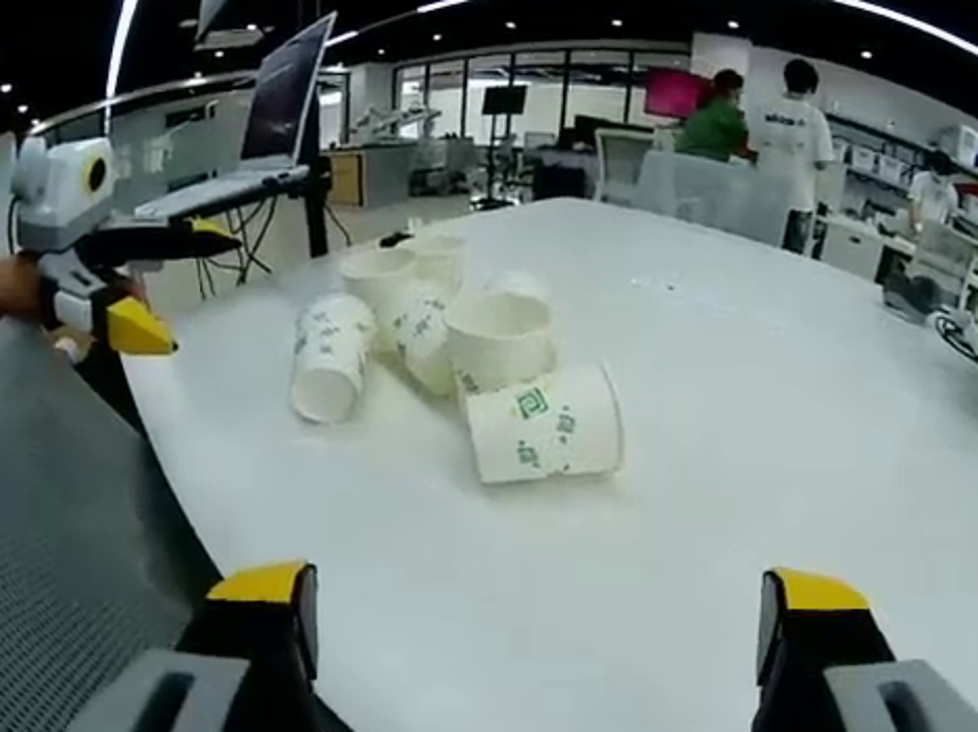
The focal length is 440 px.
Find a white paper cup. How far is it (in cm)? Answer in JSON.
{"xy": [522, 336], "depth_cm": 26.3}
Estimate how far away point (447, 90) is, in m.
4.663
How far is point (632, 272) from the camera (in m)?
0.654
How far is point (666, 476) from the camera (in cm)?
27.7
